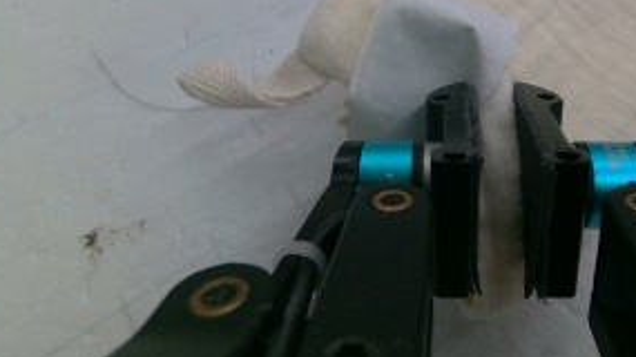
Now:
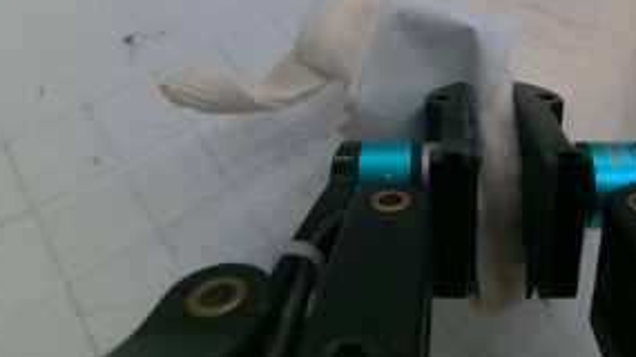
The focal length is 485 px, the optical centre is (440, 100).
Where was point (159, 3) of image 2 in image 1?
[138, 167]
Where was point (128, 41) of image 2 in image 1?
[90, 241]
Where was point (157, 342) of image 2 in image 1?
on the gripper
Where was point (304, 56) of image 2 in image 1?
moved
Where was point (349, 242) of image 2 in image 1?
on the gripper
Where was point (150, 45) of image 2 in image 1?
[121, 250]
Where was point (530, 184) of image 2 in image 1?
on the gripper
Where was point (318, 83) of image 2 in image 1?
moved
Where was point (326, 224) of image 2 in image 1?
on the gripper
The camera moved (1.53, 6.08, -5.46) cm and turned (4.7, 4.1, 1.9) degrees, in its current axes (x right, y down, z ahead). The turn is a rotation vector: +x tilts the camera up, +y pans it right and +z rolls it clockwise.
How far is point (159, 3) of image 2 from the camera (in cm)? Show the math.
In image 1: (138, 167)
Lens distortion: small
Corrected for the turn = (138, 167) rotated by (-4.7, -4.1, -1.9) degrees = (85, 224)
Shift in y = 224 - 3 = 221 px
Pixels from centre = 224 - 100 = 124 px
Depth = (focal length × move down - pixels from centre × move ahead) / shift = (485 × 6.08 - 124 × (-5.46)) / 221 = (2948.8 - (-677.04)) / 221 = 3625.84 / 221 = 16.4 cm
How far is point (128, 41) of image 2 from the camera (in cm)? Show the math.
In image 1: (90, 241)
Lens distortion: small
Corrected for the turn = (90, 241) rotated by (-4.7, -4.1, -1.9) degrees = (29, 308)
Shift in y = 308 - 41 = 267 px
Pixels from centre = 308 - 100 = 208 px
Depth = (focal length × move down - pixels from centre × move ahead) / shift = (485 × 6.08 - 208 × (-5.46)) / 267 = (2948.8 - (-1135.68)) / 267 = 4084.48 / 267 = 15.3 cm
